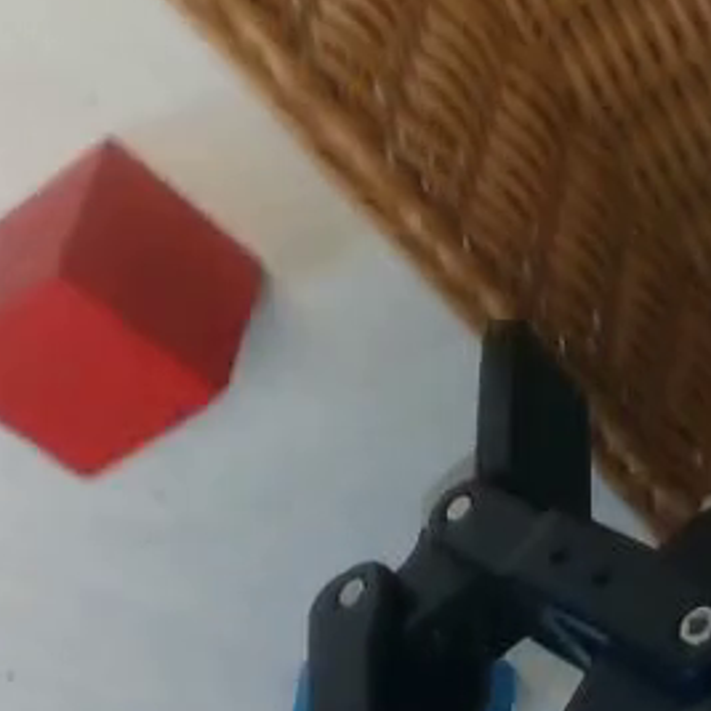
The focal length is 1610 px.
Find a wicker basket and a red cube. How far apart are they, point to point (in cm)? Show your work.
Wicker basket: pixel (557, 6), depth ≈ 33.4 cm
Red cube: pixel (97, 318), depth ≈ 35.2 cm
Offset in the image plane ≈ 11.8 cm
Depth offset = 35.2 - 33.4 = 1.8 cm
Distance = √(offset in the image plane² + depth offset²) = √(11.8² + 1.8²) = 11.9 cm
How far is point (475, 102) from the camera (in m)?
0.32
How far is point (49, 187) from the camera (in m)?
0.38
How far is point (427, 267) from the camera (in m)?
0.32
